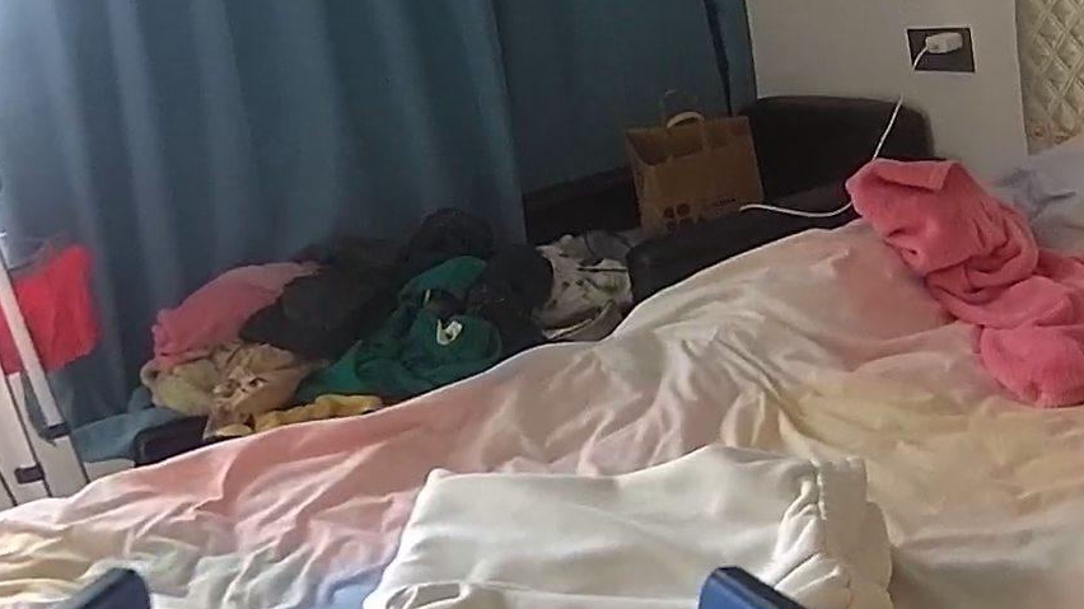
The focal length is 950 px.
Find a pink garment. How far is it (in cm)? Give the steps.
Location: (216, 309)
Endpoints: (153, 351), (299, 263)
Size in the image = sqrt((299 - 153)^2 + (351 - 263)^2) = 170 px
Actual size ≈ 35.5 cm
Depth = focal length * actual size / size in the image = 950 * 35.5 / 170 = 198.4 cm
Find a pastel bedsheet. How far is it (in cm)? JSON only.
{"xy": [803, 343], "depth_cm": 98.3}
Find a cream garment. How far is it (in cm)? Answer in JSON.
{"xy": [535, 602], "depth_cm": 60.8}
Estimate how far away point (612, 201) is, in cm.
215.9
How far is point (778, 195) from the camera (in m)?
1.894
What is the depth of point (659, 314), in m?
1.123
